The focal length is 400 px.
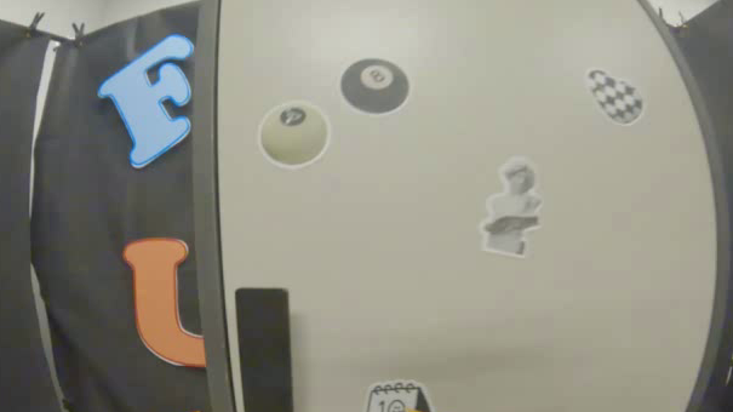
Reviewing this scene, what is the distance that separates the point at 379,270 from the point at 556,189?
131 millimetres

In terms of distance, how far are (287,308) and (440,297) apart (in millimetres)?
97

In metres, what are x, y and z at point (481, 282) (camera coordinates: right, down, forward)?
(0.073, 0.052, 0.237)

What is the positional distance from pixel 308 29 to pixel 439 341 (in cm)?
26.2

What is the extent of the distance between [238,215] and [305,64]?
0.13 meters

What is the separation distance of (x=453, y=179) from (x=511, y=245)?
0.192 feet

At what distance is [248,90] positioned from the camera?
0.26m

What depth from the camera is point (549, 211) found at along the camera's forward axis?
238 mm

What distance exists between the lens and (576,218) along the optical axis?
0.24 meters

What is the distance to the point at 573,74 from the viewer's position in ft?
0.81

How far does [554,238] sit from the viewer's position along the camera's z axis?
9.29 inches

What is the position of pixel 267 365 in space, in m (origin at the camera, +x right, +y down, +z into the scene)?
(-0.063, 0.119, 0.235)

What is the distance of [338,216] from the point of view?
0.25 metres

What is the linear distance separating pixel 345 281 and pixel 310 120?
12.2cm

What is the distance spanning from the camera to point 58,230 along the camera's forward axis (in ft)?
2.46

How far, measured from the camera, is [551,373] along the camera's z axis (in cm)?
22.5

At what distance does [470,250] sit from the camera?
239 millimetres

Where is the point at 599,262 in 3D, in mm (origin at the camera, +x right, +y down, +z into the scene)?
(157, 34, 232)
